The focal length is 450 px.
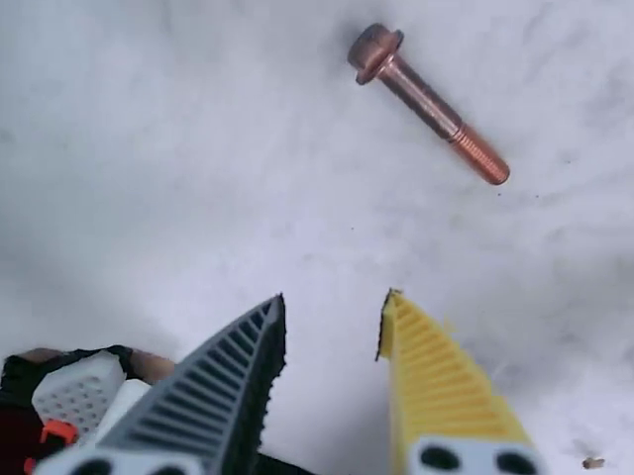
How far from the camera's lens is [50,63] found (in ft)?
0.550

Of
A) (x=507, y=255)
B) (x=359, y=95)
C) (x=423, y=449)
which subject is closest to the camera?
(x=423, y=449)

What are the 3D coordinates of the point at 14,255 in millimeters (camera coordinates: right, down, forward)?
(-144, 8, 212)

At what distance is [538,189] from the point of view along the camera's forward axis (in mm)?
177

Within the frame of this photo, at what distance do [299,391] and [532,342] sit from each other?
121 mm

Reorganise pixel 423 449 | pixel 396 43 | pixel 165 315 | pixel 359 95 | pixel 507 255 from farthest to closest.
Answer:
pixel 165 315 > pixel 507 255 > pixel 359 95 > pixel 396 43 > pixel 423 449

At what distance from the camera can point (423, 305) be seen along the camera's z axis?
209 millimetres

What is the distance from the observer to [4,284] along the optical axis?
221mm

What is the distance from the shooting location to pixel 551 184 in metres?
0.175

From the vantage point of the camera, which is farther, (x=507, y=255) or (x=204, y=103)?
(x=507, y=255)

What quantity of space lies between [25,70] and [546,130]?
19.7 cm

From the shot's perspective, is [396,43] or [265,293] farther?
[265,293]

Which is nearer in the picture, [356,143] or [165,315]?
[356,143]

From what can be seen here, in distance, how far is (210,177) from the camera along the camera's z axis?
18.6 centimetres

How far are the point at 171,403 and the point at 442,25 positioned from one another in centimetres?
14.1

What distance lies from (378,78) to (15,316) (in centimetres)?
21.4

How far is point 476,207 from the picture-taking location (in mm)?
183

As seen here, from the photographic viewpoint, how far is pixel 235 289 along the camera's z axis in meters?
0.213

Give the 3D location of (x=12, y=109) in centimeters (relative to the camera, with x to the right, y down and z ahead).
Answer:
(-12.2, -5.1, 17.7)

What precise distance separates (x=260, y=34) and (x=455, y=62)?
0.226 feet

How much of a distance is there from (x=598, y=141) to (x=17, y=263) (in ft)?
0.842

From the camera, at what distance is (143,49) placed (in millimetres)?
163

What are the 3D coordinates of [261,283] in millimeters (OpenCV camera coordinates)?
(-27, 21, 210)
